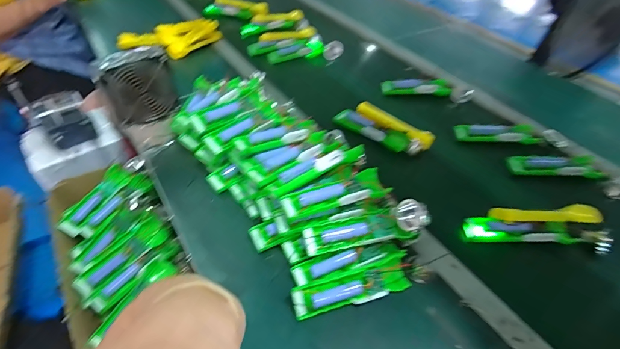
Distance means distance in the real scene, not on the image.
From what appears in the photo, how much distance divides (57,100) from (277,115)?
72.0 cm

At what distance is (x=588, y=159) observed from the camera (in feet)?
2.255

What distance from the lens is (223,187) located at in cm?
60.7

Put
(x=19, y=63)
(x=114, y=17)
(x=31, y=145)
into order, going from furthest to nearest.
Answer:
(x=114, y=17) > (x=19, y=63) > (x=31, y=145)

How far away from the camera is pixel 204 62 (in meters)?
1.028

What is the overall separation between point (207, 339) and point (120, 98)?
60.2 centimetres

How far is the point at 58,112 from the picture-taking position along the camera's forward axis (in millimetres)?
895

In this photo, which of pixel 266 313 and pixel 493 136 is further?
pixel 493 136

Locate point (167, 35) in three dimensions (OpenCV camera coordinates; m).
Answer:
(-0.442, -0.430, 1.043)

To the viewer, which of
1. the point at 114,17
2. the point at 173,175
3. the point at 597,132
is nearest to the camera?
the point at 173,175

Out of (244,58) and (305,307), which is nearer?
(305,307)

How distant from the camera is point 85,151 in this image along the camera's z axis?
0.976m

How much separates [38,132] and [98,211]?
51.6 cm

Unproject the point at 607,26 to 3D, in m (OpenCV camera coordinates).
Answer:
(0.922, -0.460, 1.048)

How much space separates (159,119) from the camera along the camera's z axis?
2.243ft

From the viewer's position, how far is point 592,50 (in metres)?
1.133

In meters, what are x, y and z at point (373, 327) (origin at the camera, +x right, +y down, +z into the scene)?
(0.083, 0.200, 0.442)

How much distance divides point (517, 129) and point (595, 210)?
24.2 centimetres

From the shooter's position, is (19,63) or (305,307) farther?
(19,63)

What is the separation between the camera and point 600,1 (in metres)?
1.006

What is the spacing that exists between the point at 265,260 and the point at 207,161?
0.721 feet

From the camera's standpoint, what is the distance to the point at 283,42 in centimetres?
103.0

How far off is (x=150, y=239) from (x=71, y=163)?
1.644 ft
